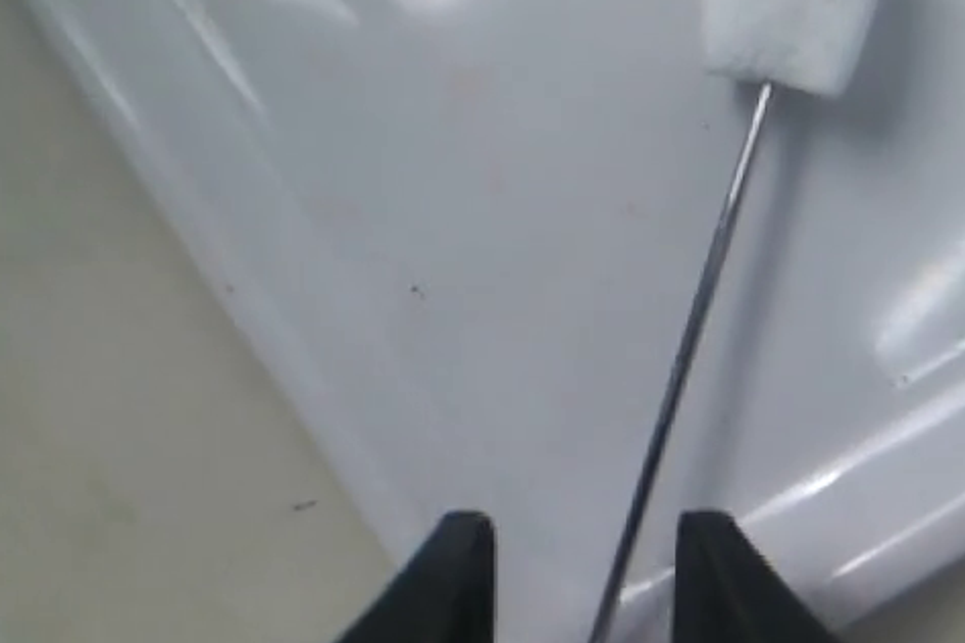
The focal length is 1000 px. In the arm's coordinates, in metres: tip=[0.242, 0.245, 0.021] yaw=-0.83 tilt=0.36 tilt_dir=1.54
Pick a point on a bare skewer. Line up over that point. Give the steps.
Bare skewer: pixel (686, 339)
Going straight down, the gripper lands at: (636, 511)
Offset right in the picture ≈ 0.006 m
Offset up in the picture ≈ 0.026 m
Picture right, in the arm's axes = (cos(yaw), sin(yaw)) = (cos(-0.83), sin(-0.83)) = (0.675, -0.738)
Picture up, in the arm's axes = (-sin(yaw), cos(yaw)) = (0.738, 0.675)
Move = offset right × picture right + offset up × picture up = 0.006 × (0.675, -0.738) + 0.026 × (0.738, 0.675) = (0.023, 0.013) m
Goal = tip + move = (0.242, 0.245) + (0.023, 0.013) = (0.265, 0.258) m
Distance to move = √(0.023² + 0.013²) = 0.026 m
Lined up already (within 0.02 m)? 0.026 ≥ 0.02, so no
